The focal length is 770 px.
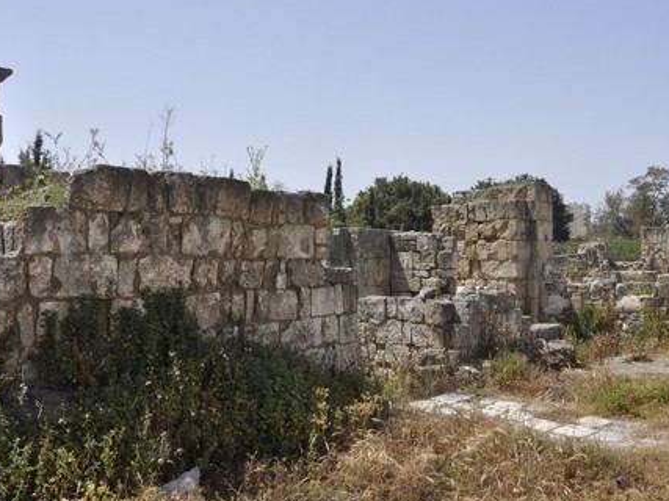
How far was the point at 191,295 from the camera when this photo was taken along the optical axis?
6.62 m

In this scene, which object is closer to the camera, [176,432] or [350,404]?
[176,432]

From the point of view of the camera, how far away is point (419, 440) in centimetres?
611

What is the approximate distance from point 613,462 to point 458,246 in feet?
30.9

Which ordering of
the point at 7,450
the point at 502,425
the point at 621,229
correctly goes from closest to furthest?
the point at 7,450
the point at 502,425
the point at 621,229

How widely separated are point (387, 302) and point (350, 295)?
7.44 ft

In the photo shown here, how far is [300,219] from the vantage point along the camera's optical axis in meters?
7.74

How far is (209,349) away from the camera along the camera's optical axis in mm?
6240

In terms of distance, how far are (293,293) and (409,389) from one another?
2292 mm

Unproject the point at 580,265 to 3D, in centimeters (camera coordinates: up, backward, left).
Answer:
(-47, -2439, -782)

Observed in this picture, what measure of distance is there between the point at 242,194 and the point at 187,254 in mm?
830

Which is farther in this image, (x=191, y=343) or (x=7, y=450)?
(x=191, y=343)

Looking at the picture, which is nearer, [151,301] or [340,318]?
[151,301]

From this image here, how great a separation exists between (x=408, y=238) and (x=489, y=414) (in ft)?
21.1

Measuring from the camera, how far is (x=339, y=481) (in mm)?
5497

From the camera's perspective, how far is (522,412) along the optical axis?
25.7 feet

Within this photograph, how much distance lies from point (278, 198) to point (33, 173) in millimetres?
2963

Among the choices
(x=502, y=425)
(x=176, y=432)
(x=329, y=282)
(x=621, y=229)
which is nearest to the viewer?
(x=176, y=432)

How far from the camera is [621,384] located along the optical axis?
29.8 ft

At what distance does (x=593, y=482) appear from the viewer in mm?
5377

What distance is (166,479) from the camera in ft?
17.3

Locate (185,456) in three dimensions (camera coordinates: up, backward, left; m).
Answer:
(-1.45, -5.48, 1.05)

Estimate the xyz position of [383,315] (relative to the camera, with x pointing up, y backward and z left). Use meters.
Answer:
(-0.90, -10.66, -0.67)
